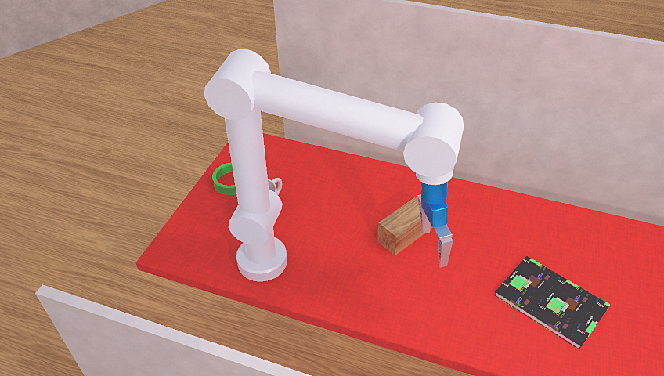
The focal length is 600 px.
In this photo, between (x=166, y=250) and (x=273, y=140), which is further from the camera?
(x=273, y=140)

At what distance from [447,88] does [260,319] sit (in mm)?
1019

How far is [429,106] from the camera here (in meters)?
0.970

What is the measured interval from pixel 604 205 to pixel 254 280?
1113 mm

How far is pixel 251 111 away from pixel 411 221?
491 mm

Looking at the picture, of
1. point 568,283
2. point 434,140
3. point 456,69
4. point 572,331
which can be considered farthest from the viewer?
point 456,69

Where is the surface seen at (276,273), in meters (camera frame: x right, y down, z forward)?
(-0.121, 0.185, 1.293)

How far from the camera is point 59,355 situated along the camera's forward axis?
2.005 metres

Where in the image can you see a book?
[552,301]

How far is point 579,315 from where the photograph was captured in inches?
47.75

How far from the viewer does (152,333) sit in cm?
100.7

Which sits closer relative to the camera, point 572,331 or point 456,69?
point 572,331

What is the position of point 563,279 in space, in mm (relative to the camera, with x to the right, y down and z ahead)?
(493, 194, 1278)

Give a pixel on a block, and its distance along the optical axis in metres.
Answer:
(401, 227), 1.320 metres

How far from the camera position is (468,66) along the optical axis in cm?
164.5

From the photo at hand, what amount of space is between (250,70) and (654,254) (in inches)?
38.85

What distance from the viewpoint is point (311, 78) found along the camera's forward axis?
1.865 metres

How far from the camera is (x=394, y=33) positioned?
165.7 cm

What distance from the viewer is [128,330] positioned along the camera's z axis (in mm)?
1032
